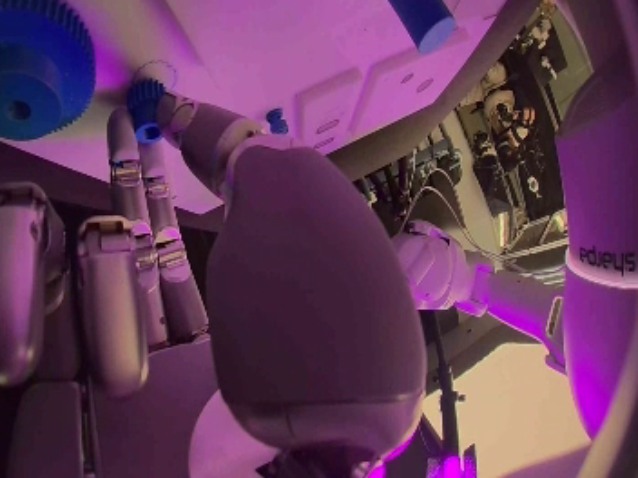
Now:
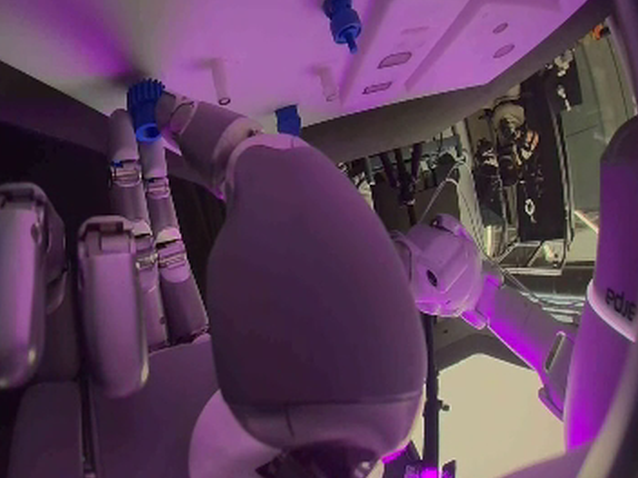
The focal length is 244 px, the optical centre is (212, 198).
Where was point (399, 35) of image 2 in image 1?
[322, 115]
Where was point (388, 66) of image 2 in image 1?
[324, 130]
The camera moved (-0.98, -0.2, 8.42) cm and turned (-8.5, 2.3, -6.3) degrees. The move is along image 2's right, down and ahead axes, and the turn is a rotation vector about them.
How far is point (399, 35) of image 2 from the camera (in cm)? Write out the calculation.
Match in image 1: (322, 115)
Lens distortion: too large to triangulate
Depth ≈ 9.8 cm
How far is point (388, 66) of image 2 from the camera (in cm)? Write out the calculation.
Match in image 1: (324, 130)
Lens distortion: too large to triangulate
Depth ≈ 12.7 cm
